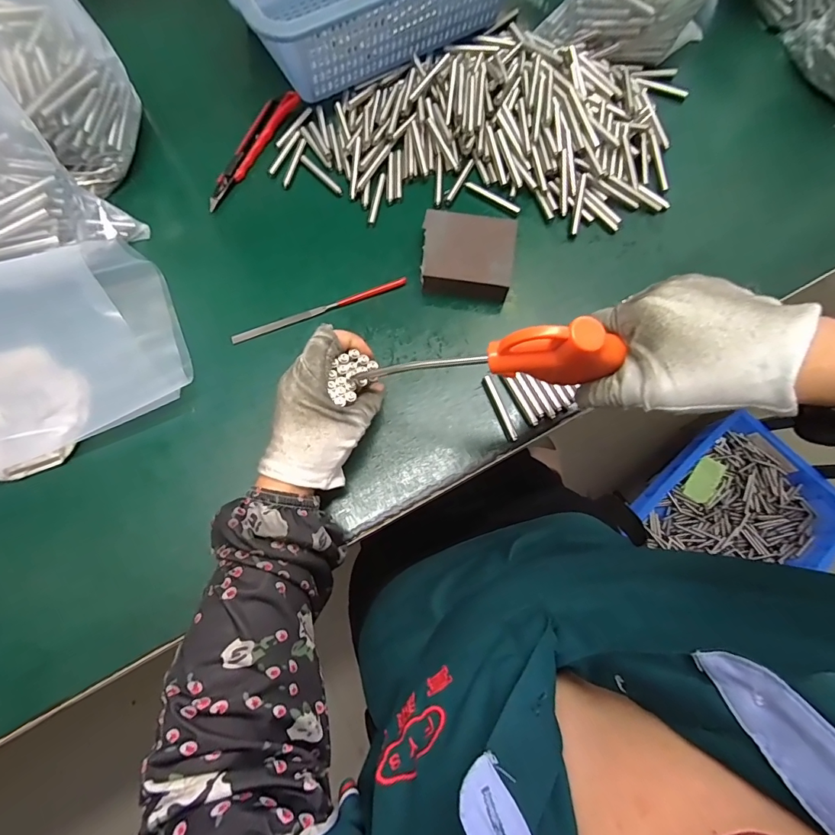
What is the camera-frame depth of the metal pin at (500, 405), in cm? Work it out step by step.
Edge pixels: (485, 375), (514, 442)
True size across the view ≈ 6.0 cm
Apparent size = √((514 − 485)² + (442 − 375)²) = 73 px
Focal length ≈ 440 px
Distance from the camera = focal length × true size / apparent size = 440 × 6.0 / 73 = 36.2 cm
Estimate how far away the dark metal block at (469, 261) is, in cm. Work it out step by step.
Edge pixels: (422, 249), (514, 261)
True size across the view ≈ 8.2 cm
Apparent size = √((514 − 422)² + (261 − 249)²) = 93 px
Distance from the camera = focal length × true size / apparent size = 440 × 8.2 / 93 = 38.8 cm
